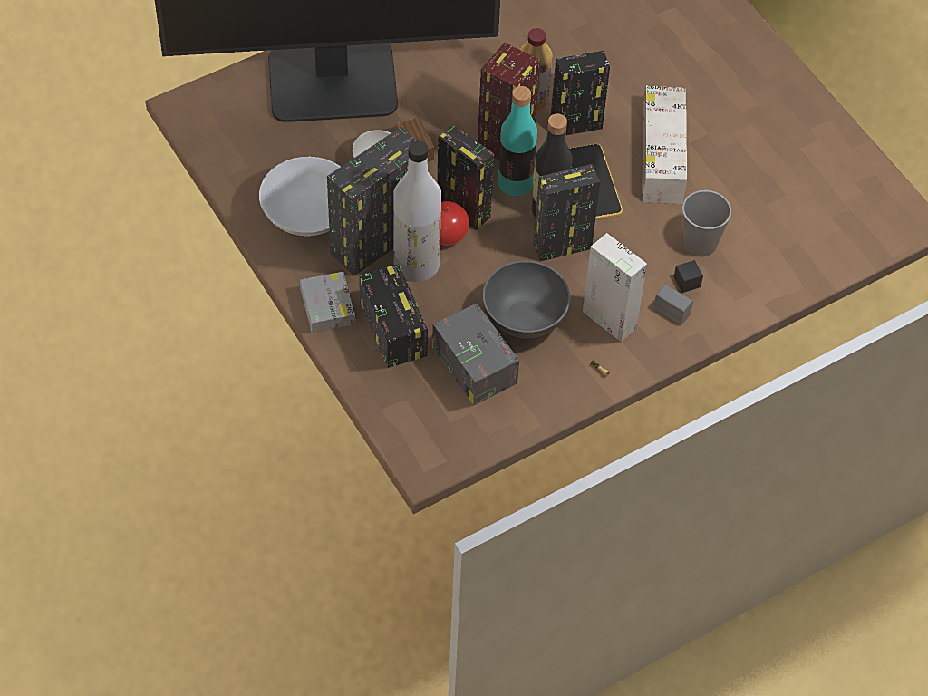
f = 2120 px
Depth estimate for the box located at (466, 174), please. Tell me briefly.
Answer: Approximately 345 cm.
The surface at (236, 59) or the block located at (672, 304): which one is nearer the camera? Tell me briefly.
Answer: Closer: the block located at (672, 304)
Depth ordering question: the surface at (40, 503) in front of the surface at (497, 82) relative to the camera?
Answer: No.
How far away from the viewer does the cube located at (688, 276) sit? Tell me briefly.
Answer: The cube located at (688, 276) sits about 347 cm away.
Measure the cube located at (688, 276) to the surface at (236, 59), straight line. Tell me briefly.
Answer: Roughly 160 cm.
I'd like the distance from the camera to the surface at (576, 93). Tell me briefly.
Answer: Somewhere near 358 cm.
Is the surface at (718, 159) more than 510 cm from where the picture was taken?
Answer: No.
